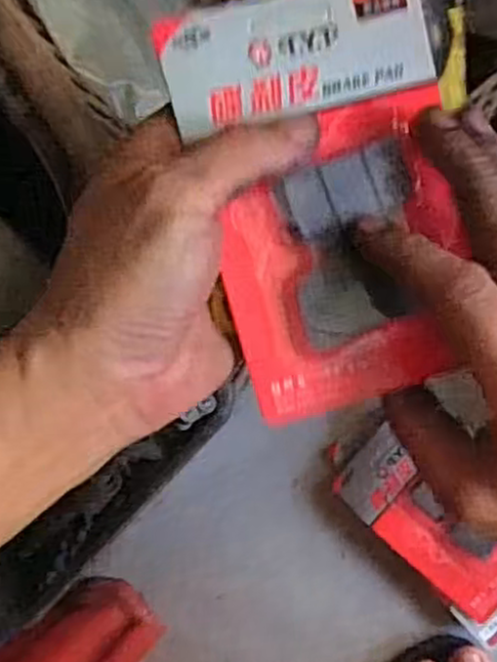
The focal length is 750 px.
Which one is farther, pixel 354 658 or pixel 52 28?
pixel 354 658

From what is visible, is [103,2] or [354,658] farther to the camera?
[354,658]

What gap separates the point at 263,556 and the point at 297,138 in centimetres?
43.0

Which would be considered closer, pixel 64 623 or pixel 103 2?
pixel 103 2

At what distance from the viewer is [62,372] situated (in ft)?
0.810

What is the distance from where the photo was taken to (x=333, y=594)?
0.597m

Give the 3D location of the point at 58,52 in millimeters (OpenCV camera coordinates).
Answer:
(-89, -131, 371)

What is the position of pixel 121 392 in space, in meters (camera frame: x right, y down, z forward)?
(-0.044, 0.021, 0.262)

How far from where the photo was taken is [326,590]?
600mm

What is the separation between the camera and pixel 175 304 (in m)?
0.253

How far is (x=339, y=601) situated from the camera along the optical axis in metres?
0.595

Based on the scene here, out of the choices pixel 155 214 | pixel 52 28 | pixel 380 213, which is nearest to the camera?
pixel 155 214

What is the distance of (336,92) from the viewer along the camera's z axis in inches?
11.47

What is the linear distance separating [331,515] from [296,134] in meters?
0.397

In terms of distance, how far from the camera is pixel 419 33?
0.294 metres

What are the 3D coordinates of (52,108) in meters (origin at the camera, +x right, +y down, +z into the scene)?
(-0.087, -0.098, 0.349)

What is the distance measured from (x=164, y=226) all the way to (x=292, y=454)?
15.65 inches

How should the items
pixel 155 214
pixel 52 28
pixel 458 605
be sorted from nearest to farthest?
1. pixel 155 214
2. pixel 52 28
3. pixel 458 605

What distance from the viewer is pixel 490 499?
0.273 metres

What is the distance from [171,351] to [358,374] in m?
0.078

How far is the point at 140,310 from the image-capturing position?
248 mm

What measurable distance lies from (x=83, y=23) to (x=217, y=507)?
1.278 ft

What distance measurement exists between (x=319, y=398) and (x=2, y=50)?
216mm
